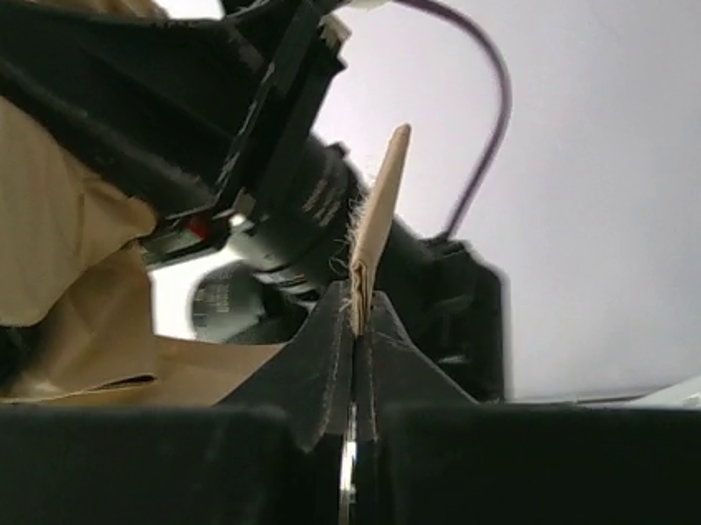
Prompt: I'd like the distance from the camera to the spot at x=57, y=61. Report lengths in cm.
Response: around 16.4 cm

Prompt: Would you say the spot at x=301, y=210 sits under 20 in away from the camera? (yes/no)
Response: yes

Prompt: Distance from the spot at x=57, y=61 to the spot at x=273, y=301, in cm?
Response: around 15.0 cm

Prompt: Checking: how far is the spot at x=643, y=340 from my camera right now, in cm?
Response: around 69.6 cm

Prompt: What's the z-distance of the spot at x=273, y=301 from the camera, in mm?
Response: around 291 mm

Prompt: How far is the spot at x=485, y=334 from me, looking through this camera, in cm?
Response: around 30.2 cm

